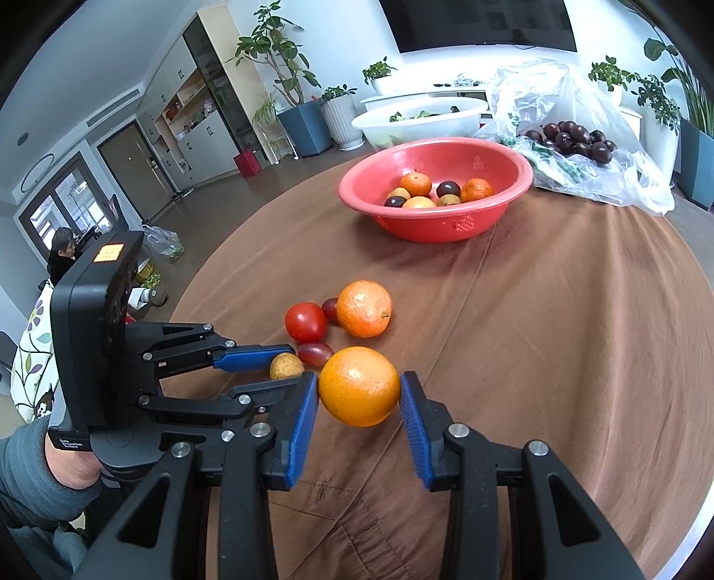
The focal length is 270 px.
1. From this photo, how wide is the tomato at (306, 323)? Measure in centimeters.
3.1 centimetres.
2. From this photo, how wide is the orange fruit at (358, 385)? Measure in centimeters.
3.5 centimetres.
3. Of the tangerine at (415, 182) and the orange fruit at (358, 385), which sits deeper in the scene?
The tangerine.
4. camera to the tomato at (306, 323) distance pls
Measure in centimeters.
19.4 centimetres.
